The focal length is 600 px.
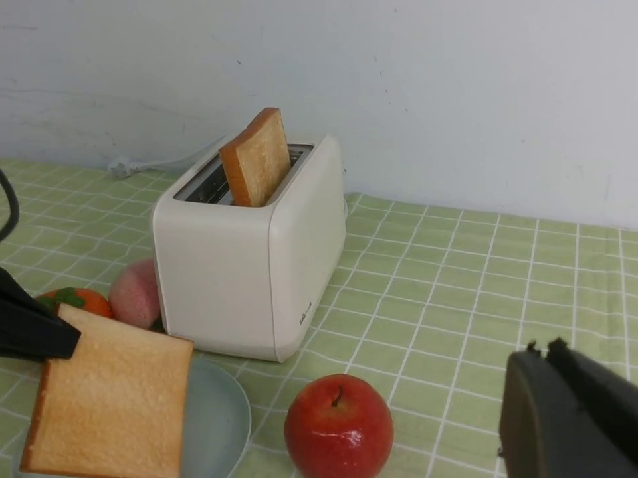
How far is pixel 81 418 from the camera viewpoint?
41.3 centimetres

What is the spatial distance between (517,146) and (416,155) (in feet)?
0.42

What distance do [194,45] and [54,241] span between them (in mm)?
336

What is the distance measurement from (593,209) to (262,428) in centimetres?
51.1

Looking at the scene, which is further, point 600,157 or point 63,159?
point 63,159

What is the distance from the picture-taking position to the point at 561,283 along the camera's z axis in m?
0.67

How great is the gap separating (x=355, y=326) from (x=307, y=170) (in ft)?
0.57

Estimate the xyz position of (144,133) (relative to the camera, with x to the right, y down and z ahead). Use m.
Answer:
(-0.283, -0.171, 0.977)

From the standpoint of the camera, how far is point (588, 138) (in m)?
0.72

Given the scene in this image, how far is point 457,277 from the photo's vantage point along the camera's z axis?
2.263ft

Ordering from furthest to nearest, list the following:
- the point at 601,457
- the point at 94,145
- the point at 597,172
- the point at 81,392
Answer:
the point at 94,145 → the point at 597,172 → the point at 81,392 → the point at 601,457

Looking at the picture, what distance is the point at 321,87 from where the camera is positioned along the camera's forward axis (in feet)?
2.69

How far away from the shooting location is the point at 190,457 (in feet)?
1.57

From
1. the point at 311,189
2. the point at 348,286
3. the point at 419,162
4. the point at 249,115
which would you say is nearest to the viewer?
the point at 311,189

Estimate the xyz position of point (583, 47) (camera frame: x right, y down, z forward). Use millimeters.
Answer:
(292, -211, 678)

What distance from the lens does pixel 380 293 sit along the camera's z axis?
2.193 ft

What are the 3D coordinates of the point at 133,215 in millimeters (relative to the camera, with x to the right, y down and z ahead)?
(-266, -34, 863)

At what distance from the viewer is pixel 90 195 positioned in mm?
929

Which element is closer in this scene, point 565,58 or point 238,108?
point 565,58

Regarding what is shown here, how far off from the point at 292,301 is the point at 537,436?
440mm

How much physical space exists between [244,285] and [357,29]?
16.14 inches

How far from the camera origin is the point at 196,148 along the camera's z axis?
0.95 metres

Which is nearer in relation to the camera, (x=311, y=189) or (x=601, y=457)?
(x=601, y=457)
